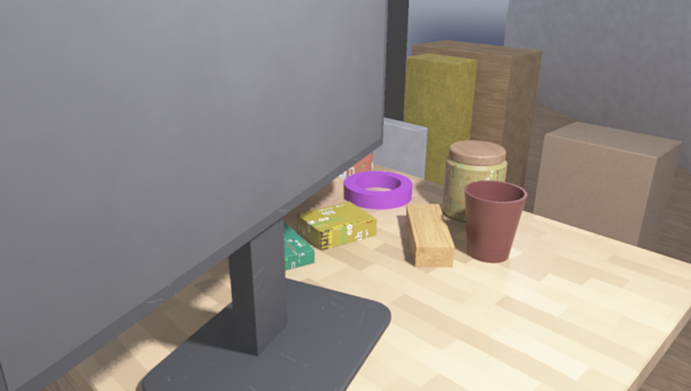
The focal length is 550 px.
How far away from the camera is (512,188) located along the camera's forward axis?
720mm

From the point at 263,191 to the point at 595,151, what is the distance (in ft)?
5.060

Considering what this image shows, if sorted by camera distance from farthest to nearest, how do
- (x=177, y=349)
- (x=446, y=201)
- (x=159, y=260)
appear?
(x=446, y=201) > (x=177, y=349) > (x=159, y=260)

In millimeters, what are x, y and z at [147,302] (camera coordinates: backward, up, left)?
(-353, -69, 127)

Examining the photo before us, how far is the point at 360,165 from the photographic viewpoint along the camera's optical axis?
1.011 metres

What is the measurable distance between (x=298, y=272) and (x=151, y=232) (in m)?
0.350

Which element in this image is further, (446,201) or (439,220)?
(446,201)

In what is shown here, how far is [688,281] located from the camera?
0.670 meters

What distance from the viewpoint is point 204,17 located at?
1.174 ft

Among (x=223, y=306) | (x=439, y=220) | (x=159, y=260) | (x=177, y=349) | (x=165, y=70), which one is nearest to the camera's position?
(x=165, y=70)

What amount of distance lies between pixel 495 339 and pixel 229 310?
27.9 centimetres

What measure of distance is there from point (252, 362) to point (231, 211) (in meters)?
0.168

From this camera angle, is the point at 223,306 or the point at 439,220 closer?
the point at 223,306

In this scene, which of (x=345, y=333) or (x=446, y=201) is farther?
(x=446, y=201)

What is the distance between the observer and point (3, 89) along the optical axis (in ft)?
0.803

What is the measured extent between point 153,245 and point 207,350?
212 millimetres

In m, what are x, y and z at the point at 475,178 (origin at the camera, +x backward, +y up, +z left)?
(-0.785, 0.024, -0.185)

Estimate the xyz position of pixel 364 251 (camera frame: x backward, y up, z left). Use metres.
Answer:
(-0.735, -0.074, -0.026)

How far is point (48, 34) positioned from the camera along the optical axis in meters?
0.260

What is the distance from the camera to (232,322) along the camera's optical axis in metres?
0.569

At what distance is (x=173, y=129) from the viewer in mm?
348

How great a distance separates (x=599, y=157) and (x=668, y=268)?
1123 mm

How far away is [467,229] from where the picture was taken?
71.5 centimetres
